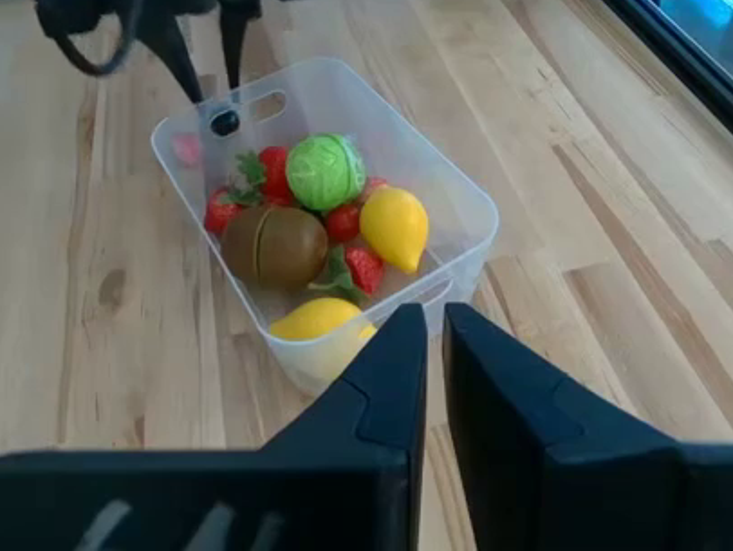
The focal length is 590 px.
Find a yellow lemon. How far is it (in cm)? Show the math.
Position in the image: (394, 217)
Edges: (383, 259), (405, 190)
Size in the image = √((405 − 383)² + (259 − 190)²) = 72 px
True size ≈ 4.1 cm
Depth = focal length × true size / size in the image = 590 × 4.1 / 72 = 33.6 cm
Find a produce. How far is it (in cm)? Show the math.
Position in the image: (273, 246)
Edges: (222, 239), (326, 254)
Size in the image = √((326 − 222)² + (254 − 239)²) = 105 px
True size ≈ 6.6 cm
Depth = focal length × true size / size in the image = 590 × 6.6 / 105 = 37.1 cm
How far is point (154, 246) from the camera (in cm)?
41.4
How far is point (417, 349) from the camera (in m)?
0.09
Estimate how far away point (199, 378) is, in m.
0.35
